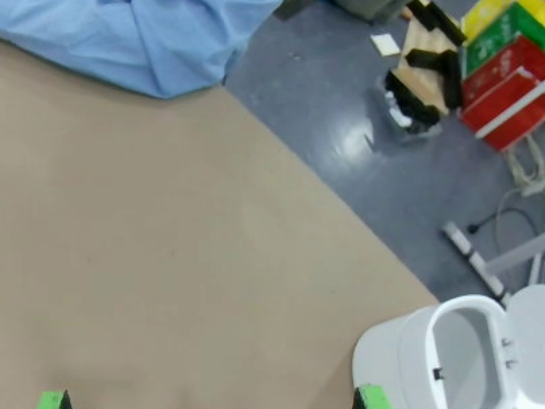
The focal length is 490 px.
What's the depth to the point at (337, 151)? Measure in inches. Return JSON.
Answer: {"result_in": 71.3}
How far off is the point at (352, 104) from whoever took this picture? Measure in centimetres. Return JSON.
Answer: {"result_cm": 194.2}
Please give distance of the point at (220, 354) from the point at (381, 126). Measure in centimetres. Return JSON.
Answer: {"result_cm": 162.1}
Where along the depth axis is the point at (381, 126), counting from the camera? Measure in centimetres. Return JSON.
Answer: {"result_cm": 195.3}
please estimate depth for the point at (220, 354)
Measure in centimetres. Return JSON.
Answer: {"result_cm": 48.3}
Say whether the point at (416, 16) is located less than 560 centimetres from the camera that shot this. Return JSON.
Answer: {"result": true}
